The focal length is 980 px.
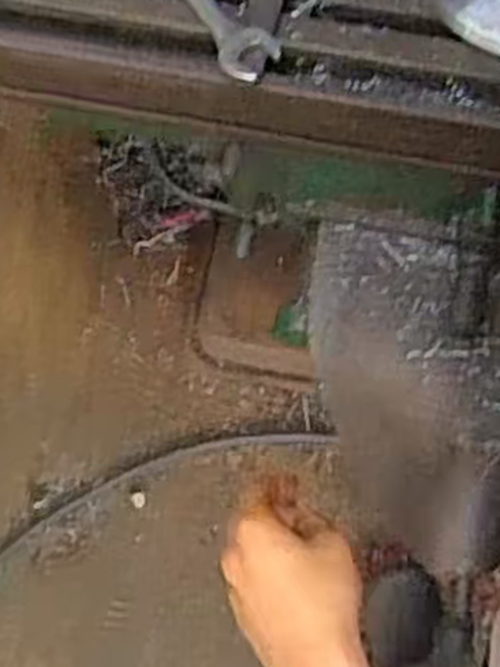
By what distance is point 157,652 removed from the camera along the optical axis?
55.73 inches

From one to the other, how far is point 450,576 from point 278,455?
0.76 metres

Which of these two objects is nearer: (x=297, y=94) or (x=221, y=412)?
(x=297, y=94)

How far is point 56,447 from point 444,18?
1.04 m

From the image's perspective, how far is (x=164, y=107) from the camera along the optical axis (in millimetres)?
664

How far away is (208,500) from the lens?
4.893ft

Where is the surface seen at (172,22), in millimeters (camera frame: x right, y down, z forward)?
(-52, -211, 654)

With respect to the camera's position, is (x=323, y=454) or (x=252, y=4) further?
(x=323, y=454)

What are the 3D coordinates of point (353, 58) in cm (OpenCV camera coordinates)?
(6.9, -18.3, 64.2)

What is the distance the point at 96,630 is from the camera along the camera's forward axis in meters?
1.42

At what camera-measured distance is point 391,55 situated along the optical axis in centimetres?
64.2

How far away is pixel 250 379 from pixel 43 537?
389 mm

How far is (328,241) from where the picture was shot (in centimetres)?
78.2

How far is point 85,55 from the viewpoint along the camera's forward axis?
25.39 inches

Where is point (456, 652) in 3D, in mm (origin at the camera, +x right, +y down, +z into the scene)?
(153, 235, 746)

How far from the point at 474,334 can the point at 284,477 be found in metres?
0.78

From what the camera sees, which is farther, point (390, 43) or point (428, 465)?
point (428, 465)

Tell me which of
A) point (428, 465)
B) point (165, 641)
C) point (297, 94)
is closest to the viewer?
point (297, 94)

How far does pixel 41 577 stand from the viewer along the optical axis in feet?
4.74

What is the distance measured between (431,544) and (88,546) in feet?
2.67

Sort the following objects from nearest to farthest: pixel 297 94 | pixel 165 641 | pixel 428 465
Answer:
pixel 297 94
pixel 428 465
pixel 165 641

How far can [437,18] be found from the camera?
65.3cm

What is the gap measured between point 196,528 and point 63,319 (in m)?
0.39
